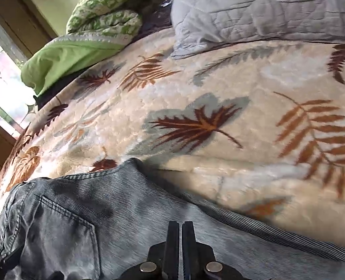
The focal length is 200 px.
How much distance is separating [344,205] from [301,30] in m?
0.316

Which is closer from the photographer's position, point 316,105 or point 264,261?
point 264,261

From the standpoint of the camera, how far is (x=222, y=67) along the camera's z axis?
0.335 m

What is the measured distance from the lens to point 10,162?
464 mm

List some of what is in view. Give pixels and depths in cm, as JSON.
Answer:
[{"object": "pants", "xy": [141, 211], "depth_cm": 18.4}]

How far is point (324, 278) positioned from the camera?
8.8 cm

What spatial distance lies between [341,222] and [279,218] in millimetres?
59

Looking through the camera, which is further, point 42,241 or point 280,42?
point 280,42

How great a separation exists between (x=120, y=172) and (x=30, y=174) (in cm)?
29.7

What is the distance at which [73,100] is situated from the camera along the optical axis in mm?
523

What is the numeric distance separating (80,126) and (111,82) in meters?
0.143

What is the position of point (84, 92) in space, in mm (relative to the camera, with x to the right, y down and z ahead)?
(-242, -140, 523)

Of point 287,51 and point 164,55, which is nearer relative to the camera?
point 287,51

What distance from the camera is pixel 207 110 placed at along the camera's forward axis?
27.4 cm

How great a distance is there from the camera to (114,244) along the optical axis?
0.570 ft

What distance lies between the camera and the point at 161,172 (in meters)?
0.228

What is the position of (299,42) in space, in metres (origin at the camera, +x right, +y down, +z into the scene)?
(0.231, -0.196, 0.298)

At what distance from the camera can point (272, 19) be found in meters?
0.288
